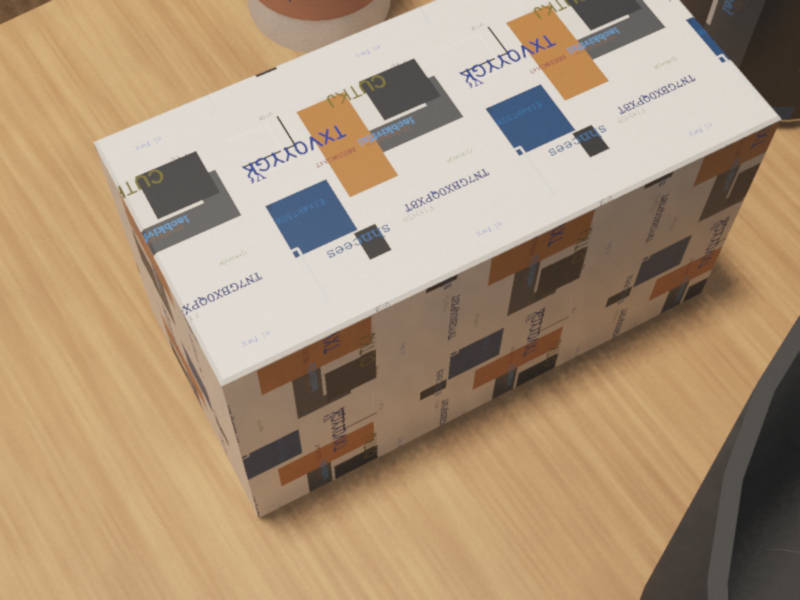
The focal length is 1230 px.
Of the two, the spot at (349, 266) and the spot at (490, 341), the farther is the spot at (490, 341).
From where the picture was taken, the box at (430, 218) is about 0.256 metres away.
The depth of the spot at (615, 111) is 0.270 metres.
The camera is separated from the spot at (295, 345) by 0.242 metres.
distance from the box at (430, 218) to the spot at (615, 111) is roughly 0.049 metres
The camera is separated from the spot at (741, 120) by 0.269 metres.
